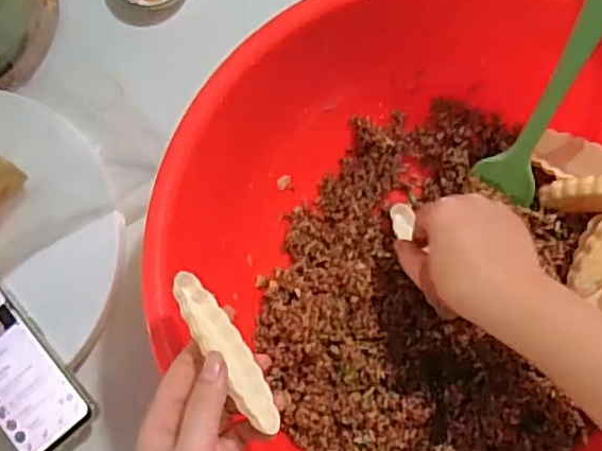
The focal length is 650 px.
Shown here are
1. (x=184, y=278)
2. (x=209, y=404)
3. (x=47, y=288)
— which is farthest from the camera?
(x=47, y=288)

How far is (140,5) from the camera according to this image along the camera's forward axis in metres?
0.66

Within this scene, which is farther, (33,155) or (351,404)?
(33,155)

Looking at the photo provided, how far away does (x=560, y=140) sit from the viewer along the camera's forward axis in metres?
0.52

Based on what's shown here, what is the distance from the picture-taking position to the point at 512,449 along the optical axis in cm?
45.1

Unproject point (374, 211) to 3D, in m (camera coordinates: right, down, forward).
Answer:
(0.066, -0.012, 0.578)

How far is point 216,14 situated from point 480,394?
45.6 centimetres

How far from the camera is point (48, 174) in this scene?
1.943 ft

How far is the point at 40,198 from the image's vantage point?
1.939 ft

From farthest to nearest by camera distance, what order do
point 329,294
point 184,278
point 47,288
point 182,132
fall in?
point 47,288 → point 329,294 → point 182,132 → point 184,278

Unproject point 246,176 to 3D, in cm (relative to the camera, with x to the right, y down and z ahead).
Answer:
(-4.4, -3.9, 53.1)

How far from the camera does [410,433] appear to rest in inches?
18.68

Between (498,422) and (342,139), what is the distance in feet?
0.89

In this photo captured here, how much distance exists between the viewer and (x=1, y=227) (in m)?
0.59

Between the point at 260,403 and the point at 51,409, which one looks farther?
the point at 51,409

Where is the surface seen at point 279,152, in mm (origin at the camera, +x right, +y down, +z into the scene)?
(-17, -61, 548)

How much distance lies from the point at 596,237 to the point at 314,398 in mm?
235

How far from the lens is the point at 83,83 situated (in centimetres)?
65.6

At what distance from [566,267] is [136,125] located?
412 mm

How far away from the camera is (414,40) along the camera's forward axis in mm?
512

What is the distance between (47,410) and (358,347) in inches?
10.90

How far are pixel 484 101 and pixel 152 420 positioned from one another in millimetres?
368

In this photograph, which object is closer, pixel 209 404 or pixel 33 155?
pixel 209 404
